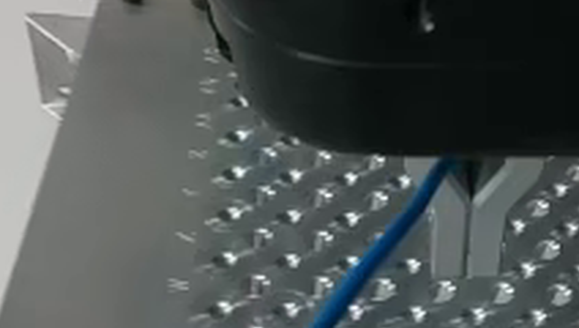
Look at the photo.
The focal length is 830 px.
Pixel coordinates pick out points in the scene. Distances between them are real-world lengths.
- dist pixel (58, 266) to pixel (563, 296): 16.3 cm
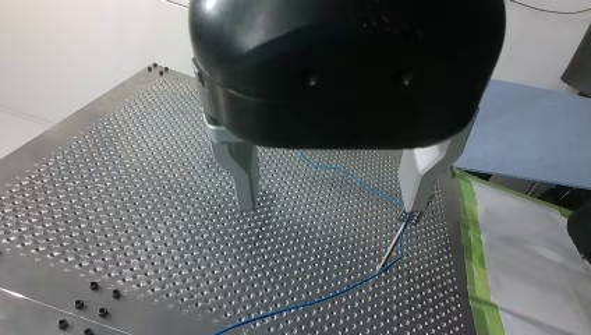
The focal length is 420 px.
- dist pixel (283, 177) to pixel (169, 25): 94.7 cm
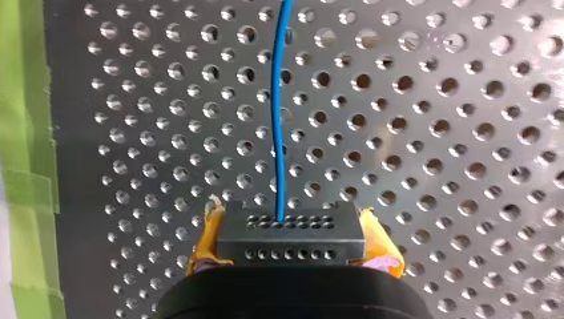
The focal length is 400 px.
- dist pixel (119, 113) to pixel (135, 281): 11.5 cm
